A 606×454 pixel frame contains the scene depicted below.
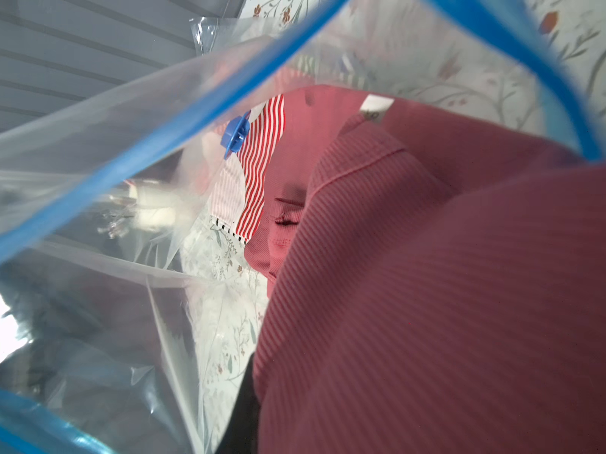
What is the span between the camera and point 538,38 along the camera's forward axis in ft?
0.502

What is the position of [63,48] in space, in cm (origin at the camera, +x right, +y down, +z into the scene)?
(-37.2, -26.0, 35.1)

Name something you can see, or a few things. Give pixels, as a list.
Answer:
- round blue valve cap (234, 133)

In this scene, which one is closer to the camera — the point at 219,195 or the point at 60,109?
the point at 219,195

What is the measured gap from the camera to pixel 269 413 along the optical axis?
6.7cm

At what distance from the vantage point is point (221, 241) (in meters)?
0.376

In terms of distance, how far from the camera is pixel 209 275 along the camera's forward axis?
1.367ft

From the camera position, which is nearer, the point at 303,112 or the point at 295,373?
the point at 295,373

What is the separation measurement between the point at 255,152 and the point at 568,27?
0.229 m

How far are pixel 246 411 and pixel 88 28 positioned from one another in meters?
0.526

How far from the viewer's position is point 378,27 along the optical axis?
0.716ft

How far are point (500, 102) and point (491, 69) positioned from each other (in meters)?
0.020

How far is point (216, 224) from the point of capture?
0.384m

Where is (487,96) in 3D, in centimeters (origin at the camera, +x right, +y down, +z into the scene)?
(11.3, -7.6, 17.0)

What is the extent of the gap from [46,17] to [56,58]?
58 millimetres

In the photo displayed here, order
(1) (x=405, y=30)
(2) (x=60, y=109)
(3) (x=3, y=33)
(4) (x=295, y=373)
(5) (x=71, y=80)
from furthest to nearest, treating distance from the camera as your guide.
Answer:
(2) (x=60, y=109)
(5) (x=71, y=80)
(3) (x=3, y=33)
(1) (x=405, y=30)
(4) (x=295, y=373)

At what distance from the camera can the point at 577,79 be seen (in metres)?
0.146

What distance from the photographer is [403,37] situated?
205mm
